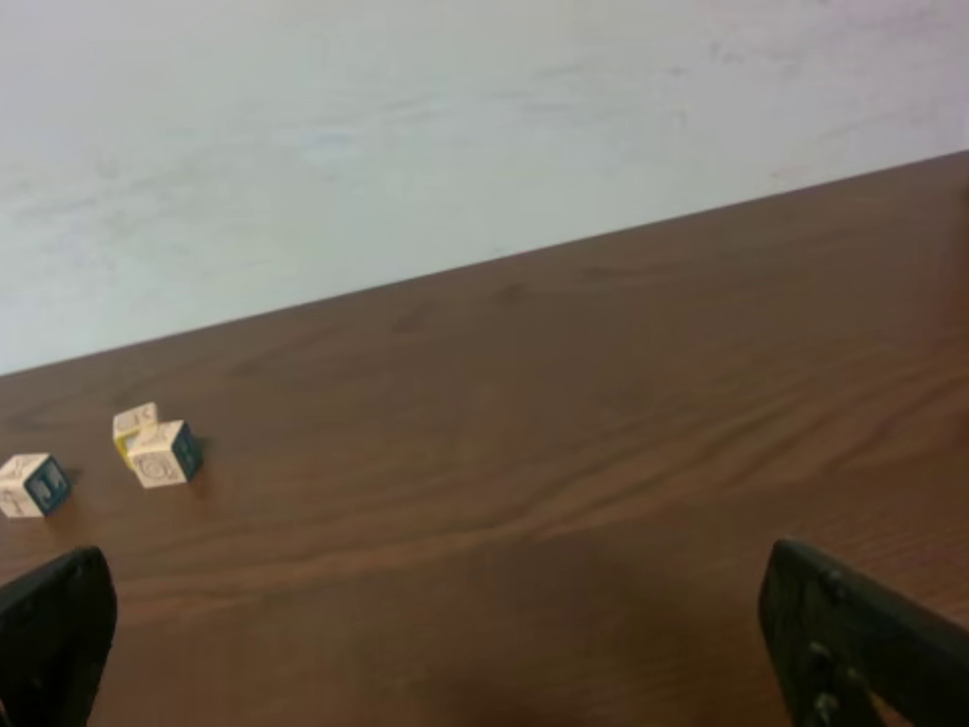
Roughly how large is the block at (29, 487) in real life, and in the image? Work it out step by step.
True span ≈ 4.0 cm
Edge pixels: (10, 461), (48, 511)
Span in the image = √((48 - 10)² + (511 - 461)²) = 63 px
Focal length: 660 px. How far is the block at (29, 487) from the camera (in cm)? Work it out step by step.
Depth = focal length × true span / span in the image = 660 × 4.0 / 63 = 41.9 cm
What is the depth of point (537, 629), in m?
0.277
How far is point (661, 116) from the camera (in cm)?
56.5
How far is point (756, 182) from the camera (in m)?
0.607
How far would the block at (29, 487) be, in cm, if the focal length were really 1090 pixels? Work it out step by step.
Depth = focal length × true span / span in the image = 1090 × 4.0 / 63 = 69.2 cm
